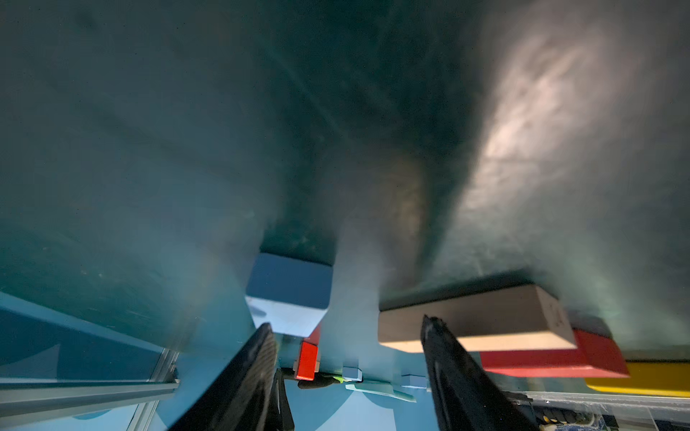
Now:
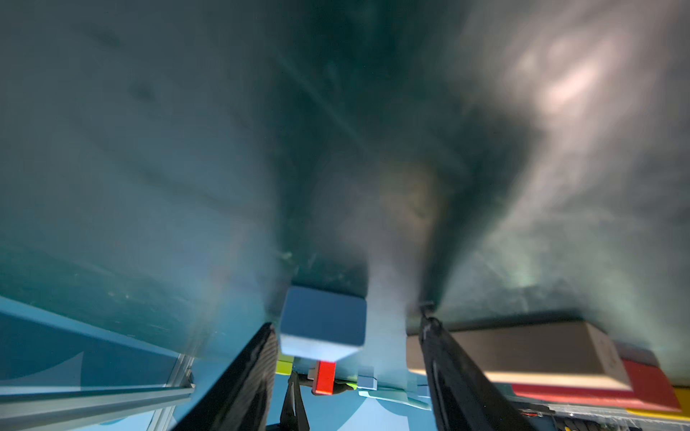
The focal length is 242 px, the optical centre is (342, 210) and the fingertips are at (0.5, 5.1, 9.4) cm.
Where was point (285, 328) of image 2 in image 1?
[250, 292]
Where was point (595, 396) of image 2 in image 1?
[552, 365]
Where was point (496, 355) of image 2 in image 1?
[457, 321]
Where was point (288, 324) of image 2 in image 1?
[253, 288]
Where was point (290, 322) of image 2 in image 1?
[256, 287]
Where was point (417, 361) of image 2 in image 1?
[389, 334]
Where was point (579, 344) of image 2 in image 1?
[528, 306]
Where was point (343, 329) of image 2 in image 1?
[308, 294]
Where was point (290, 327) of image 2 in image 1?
[255, 291]
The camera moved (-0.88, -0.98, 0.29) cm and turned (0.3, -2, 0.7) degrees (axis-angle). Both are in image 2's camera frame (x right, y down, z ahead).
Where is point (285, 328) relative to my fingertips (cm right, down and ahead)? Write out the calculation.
In image 1: (250, 292)
Lens distortion: small
Without the rotation = (250, 292) rotated by (-0.3, 2, -0.7) degrees = (260, 293)
Parallax in y = 293 - 328 = -35 px
Pixels from centre = 293 - 210 = 83 px
Depth = (focal length * move down - pixels from centre * move ahead) / parallax = (242 * (-0.98) - 83 * 0.29) / (-35) = (-237.16 - 24.07) / (-35) = -261.23 / (-35) = 7.5 cm
Right of the camera: about -1.7 cm
Down from the camera: about 3.4 cm
Offset = (right, down, depth) - fingertips = (-1.7, 3.4, 7.5) - (0.5, 5.1, 9.4) = (-2.2, -1.7, -1.9) cm
Between the fingers? no
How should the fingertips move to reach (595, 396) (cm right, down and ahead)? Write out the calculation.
In image 1: (552, 365)
Lens distortion: small
Without the rotation = (552, 365) rotated by (-0.3, 2, -0.7) degrees = (570, 369)
Parallax in y = 369 - 396 = -27 px
Pixels from centre = 369 - 210 = 159 px
Depth = (focal length * move down - pixels from centre * move ahead) / parallax = (242 * (-0.98) - 159 * 0.29) / (-27) = (-237.16 - 46.11) / (-27) = -283.27 / (-27) = 10.5 cm
Right of the camera: about 11.0 cm
Down from the camera: about 7.6 cm
Offset = (right, down, depth) - fingertips = (11.0, 7.6, 10.5) - (0.5, 5.1, 9.4) = (10.5, 2.5, 1.1) cm
Between the fingers? no
